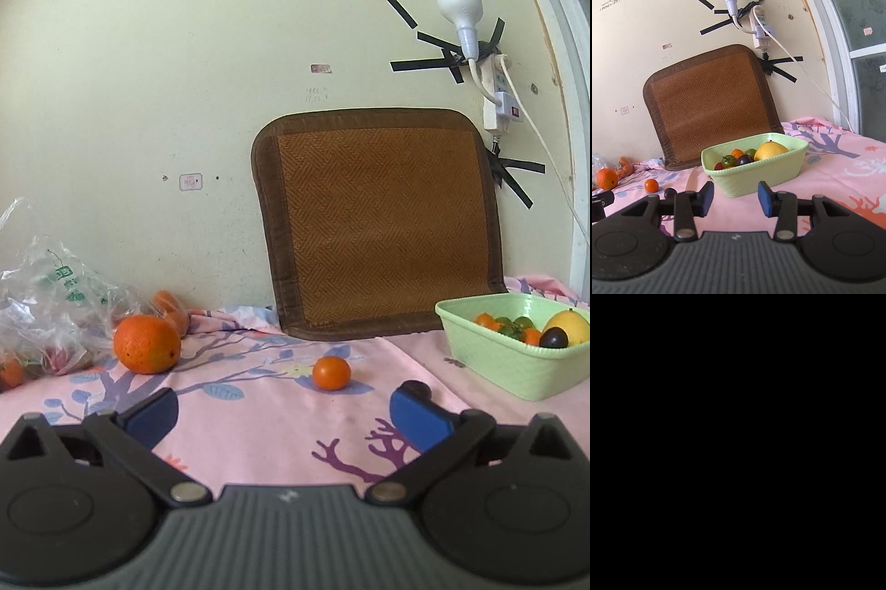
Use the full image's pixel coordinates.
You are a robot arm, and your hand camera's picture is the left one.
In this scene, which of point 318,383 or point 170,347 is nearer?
point 318,383

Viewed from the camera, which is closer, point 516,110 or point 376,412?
point 376,412

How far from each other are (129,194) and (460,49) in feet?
2.02

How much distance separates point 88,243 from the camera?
17.79 inches

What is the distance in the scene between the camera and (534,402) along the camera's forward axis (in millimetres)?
222

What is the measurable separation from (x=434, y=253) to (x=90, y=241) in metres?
0.54

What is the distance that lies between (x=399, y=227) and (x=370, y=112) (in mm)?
181

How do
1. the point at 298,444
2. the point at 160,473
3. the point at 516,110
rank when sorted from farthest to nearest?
the point at 516,110
the point at 298,444
the point at 160,473

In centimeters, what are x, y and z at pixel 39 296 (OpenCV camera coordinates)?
(-32.4, -0.3, 34.0)

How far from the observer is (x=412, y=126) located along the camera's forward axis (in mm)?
451

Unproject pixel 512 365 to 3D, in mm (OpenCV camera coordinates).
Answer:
(179, 56, 233)

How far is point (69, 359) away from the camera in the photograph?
1.033ft

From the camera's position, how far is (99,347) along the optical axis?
350 mm

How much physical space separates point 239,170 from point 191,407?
1.105 ft

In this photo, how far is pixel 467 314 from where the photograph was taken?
1.169 feet

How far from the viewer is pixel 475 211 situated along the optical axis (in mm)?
484

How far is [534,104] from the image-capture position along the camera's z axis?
474 mm
